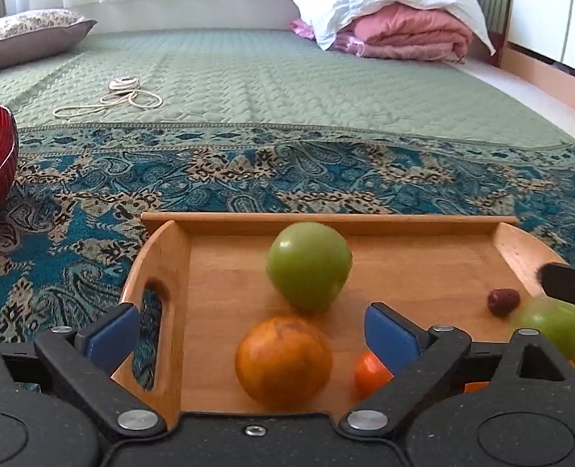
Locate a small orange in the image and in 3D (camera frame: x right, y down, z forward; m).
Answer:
(370, 371), at (0.048, 0.079, 0.210)

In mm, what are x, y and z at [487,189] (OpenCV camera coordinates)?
(263, -53, 465)

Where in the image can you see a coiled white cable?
(120, 96)

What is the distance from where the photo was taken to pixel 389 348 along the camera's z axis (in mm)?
126

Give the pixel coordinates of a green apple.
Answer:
(307,267)

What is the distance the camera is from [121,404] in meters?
0.063

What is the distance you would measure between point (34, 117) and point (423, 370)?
27.63 inches

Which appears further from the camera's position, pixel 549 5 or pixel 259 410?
pixel 549 5

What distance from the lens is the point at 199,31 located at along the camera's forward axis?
133.0cm

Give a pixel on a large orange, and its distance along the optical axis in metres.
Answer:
[283, 361], 0.189 metres

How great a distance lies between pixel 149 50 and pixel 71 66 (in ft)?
0.869

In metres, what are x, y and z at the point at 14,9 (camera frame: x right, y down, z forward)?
(-1.130, -0.936, 1.139)

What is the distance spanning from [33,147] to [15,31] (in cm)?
77.6

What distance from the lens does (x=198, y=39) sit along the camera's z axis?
1189 mm

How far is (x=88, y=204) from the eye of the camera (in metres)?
0.348

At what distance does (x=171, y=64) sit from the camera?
891mm

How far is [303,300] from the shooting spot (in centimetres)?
26.0

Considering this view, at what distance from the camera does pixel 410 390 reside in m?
0.073

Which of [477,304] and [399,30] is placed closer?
[477,304]

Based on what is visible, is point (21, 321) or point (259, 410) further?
point (21, 321)

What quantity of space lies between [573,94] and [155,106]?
1.403 meters

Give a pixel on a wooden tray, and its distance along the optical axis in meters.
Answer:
[414, 269], 0.325 meters
